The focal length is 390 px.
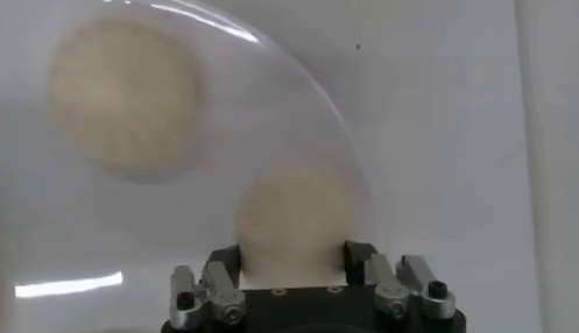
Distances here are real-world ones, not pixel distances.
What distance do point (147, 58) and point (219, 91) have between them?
4.9 cm

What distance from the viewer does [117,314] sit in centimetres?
24.7

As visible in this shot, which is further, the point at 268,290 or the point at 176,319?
the point at 268,290

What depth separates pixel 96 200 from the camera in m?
0.245

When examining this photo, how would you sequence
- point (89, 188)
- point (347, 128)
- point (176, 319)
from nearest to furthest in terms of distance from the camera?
point (176, 319), point (89, 188), point (347, 128)

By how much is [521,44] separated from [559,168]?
116 millimetres

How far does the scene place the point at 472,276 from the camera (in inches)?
12.91

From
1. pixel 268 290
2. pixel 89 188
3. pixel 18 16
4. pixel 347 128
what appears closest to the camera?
pixel 268 290

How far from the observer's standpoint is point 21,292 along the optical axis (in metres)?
0.210

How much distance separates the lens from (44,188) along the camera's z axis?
24.0 centimetres

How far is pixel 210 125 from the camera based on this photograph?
0.262 metres

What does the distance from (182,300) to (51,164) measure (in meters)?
0.156

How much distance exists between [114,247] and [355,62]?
0.217 meters

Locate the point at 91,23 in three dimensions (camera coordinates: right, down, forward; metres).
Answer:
(-0.117, -0.084, 0.220)

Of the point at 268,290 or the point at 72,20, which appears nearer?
the point at 268,290

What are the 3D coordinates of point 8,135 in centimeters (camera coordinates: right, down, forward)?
(-18.1, -2.0, 23.7)

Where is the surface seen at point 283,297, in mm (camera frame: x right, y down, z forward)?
(-3, 54, 159)

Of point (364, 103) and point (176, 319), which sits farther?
point (364, 103)

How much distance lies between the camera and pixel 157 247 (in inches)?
9.89

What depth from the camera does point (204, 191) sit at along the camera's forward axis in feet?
0.848

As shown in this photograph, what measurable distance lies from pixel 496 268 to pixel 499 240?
24 mm

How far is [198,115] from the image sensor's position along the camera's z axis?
0.850 ft

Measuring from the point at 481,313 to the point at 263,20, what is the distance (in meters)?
0.297
